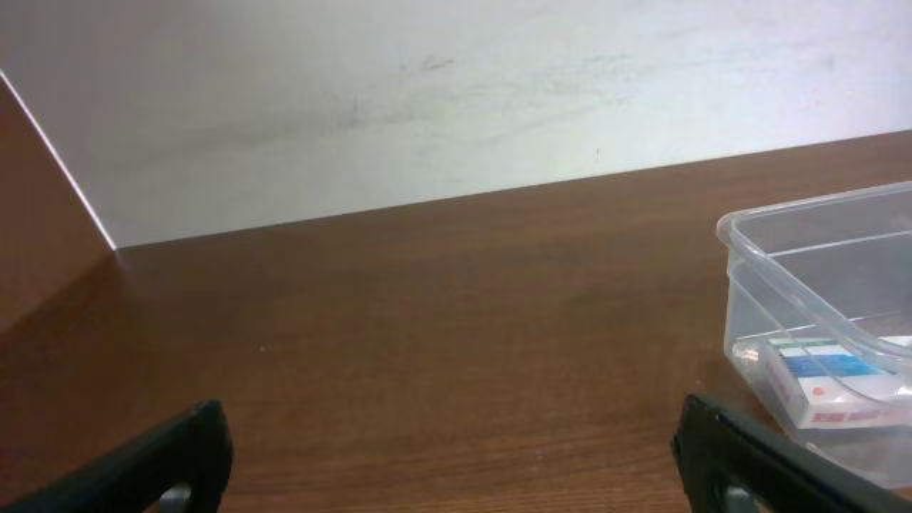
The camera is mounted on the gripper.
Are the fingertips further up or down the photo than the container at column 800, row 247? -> Down.
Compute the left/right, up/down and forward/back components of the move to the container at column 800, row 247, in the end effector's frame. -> Right by 21.9 centimeters / down by 5.0 centimeters / forward by 19.5 centimeters.
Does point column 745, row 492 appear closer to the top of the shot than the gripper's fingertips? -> No.
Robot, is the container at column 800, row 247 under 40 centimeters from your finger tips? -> Yes.
